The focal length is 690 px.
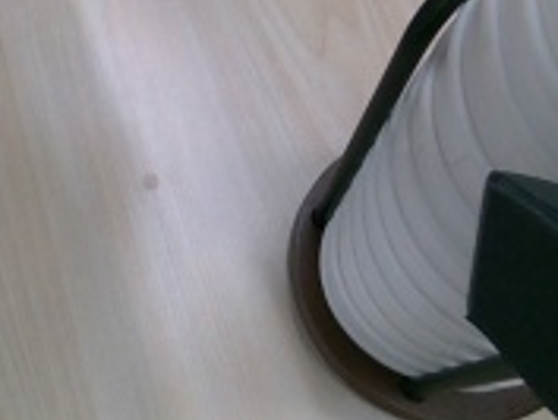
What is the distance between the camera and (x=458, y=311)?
0.599ft

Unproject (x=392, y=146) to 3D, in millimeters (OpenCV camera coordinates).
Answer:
(29, -17, 188)

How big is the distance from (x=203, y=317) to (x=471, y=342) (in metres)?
0.096

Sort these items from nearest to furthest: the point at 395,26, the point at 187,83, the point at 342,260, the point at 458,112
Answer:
the point at 458,112 < the point at 342,260 < the point at 187,83 < the point at 395,26

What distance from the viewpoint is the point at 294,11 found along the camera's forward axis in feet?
1.002

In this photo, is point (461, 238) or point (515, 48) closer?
point (515, 48)

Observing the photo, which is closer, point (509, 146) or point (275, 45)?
point (509, 146)

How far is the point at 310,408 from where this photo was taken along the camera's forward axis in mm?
248

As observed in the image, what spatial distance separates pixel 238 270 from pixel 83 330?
0.061m

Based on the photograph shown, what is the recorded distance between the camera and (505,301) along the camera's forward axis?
3.94 inches

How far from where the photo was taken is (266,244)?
0.266 m

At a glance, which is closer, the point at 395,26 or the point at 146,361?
the point at 146,361

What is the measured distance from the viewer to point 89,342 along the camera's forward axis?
239mm

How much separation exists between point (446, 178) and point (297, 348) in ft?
0.374

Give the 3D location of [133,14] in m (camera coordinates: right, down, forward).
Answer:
(-0.063, -0.085, 0.290)

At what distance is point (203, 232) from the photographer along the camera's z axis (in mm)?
262

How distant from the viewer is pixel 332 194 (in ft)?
0.776

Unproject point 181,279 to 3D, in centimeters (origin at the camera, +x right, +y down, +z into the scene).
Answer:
(-3.7, 2.6, 25.4)

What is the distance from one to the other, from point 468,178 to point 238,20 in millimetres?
173

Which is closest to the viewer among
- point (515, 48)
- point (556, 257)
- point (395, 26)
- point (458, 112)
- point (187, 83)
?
point (556, 257)

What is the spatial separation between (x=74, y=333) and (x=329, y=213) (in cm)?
10.0

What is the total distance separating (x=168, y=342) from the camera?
0.246 meters

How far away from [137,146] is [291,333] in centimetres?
9.2
